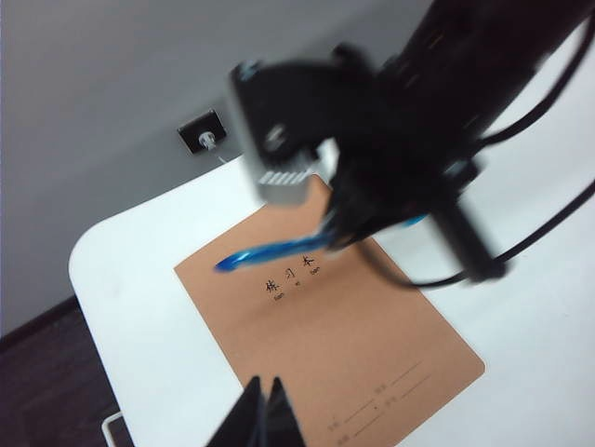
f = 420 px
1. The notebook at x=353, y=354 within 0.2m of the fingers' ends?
no
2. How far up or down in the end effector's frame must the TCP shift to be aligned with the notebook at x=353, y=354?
down by 0.203m
